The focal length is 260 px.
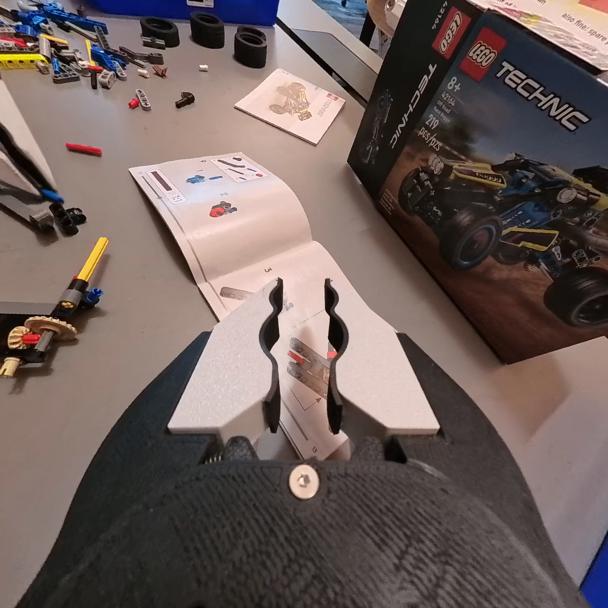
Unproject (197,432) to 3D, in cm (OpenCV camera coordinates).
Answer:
(-2.6, 3.2, 6.2)

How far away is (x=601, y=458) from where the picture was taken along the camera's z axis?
0.188 m

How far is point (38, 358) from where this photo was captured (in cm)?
12.4

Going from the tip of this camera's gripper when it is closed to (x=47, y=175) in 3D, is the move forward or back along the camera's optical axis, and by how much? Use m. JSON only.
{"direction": "forward", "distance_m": 0.025}

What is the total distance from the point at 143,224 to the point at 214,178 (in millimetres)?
67

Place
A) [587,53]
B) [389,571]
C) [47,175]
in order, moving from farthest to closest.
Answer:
[47,175]
[587,53]
[389,571]

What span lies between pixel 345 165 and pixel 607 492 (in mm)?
352

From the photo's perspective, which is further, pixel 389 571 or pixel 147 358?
pixel 147 358

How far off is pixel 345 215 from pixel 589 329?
0.635 ft

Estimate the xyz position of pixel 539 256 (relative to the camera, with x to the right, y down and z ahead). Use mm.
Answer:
(151, -30, 163)

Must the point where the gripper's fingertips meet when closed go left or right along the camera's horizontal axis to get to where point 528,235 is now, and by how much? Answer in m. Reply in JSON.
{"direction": "right", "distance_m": 0.145}

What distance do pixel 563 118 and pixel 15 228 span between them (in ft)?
1.089

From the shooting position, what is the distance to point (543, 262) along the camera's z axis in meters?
0.162

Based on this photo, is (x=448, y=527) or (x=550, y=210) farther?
(x=550, y=210)

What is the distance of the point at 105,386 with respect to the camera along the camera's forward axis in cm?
13.7

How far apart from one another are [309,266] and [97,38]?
36.8cm

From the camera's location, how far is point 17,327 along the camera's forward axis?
127 millimetres

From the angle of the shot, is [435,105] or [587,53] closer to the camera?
[587,53]

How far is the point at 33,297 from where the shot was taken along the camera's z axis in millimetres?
149

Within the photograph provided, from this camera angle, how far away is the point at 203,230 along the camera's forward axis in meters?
0.177

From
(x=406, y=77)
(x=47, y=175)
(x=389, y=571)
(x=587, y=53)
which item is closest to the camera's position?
(x=389, y=571)

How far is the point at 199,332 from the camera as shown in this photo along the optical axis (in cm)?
16.3

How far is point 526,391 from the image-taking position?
201 mm

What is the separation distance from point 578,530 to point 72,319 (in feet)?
1.096

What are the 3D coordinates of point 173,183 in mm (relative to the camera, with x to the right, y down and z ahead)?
(-104, -96, 203)

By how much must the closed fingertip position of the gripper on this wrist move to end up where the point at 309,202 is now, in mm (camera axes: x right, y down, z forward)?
(6, -84, 96)

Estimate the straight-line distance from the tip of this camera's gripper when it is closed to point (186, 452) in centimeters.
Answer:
11.0
